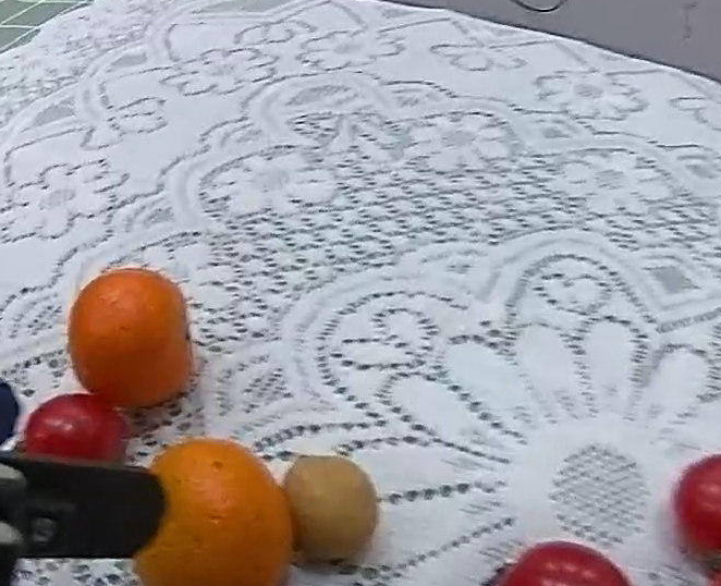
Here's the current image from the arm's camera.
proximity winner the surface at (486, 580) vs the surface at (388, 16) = The surface at (486, 580).
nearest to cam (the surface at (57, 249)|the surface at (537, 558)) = The surface at (537, 558).
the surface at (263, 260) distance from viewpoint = 31.9 centimeters.
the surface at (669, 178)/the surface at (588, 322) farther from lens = The surface at (669, 178).
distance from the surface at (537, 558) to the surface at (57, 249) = 23.7 centimeters.
